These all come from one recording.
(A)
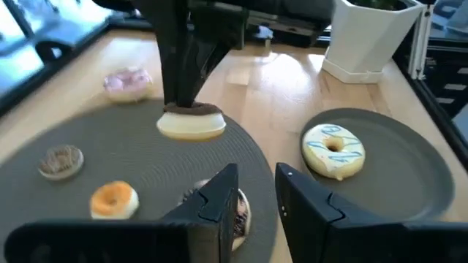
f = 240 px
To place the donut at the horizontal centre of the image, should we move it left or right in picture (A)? left
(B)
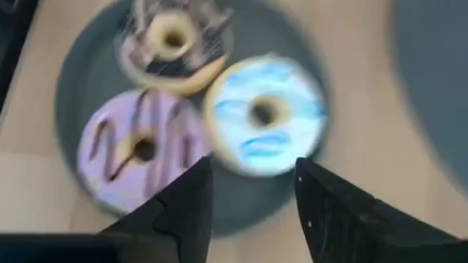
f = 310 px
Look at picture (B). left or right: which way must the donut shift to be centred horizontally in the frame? right
